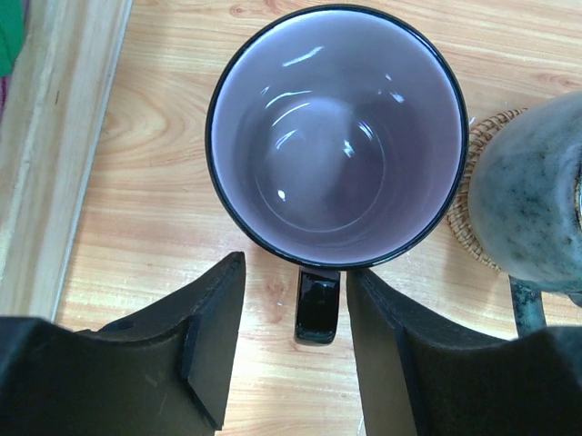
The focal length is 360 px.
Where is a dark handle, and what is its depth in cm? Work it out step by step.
Pixel: (318, 292)
Opposite edges: (296, 305), (338, 308)
Size in pixels = sqrt((338 - 296)^2 + (308 - 305)^2) = 42 px
Physical size: about 1.5 cm
Distance = focal length * physical size / size in pixels = 360 * 1.5 / 42 = 12.9 cm
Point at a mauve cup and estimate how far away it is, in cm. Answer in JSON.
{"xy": [338, 126], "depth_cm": 17.8}
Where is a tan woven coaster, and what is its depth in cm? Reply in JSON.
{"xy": [484, 131], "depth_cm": 20.9}
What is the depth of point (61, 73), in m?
0.164
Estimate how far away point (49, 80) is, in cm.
15.9
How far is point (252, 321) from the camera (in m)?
0.214
